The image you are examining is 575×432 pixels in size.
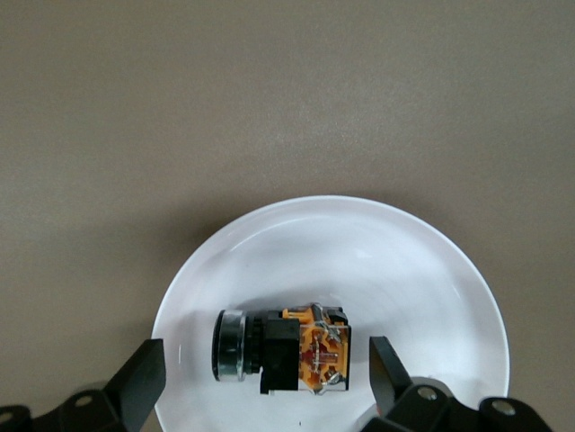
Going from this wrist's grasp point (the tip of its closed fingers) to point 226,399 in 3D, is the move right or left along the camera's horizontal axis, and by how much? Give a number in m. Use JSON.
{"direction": "left", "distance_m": 0.025}

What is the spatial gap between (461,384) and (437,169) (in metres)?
0.118

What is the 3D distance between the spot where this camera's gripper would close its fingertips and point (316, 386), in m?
0.033

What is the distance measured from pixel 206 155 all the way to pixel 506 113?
0.527 feet

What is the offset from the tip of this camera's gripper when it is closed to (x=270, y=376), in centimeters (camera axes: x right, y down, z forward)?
(0.2, 1.7, 0.3)

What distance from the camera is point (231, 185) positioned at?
0.189 meters

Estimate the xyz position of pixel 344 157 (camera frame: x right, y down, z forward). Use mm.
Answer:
(29, -32, 186)

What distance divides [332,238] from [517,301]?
110 millimetres

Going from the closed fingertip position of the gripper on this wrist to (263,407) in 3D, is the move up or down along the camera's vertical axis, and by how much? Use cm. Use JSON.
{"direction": "down", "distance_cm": 4.9}

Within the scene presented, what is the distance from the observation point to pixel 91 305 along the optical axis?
19.7 centimetres

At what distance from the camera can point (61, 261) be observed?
19.5 centimetres

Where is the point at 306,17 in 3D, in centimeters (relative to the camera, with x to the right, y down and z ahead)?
(0.9, -10.3, 17.9)

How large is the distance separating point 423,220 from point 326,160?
6.2cm

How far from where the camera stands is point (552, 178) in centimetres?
18.4

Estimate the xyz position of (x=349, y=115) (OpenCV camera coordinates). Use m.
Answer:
(0.031, -0.054, 0.184)

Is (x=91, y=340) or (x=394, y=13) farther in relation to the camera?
(x=91, y=340)

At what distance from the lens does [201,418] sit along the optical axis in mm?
194

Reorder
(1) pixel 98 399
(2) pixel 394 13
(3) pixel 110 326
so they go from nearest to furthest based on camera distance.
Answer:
1. (1) pixel 98 399
2. (2) pixel 394 13
3. (3) pixel 110 326

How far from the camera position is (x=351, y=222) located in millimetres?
183

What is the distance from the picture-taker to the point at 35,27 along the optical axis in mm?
182

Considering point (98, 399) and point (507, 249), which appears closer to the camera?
point (98, 399)

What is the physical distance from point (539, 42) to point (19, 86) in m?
0.275

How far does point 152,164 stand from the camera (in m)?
0.188

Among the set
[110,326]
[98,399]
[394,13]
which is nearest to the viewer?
[98,399]

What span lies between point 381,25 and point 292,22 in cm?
4.6

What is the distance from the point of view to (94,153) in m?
0.188
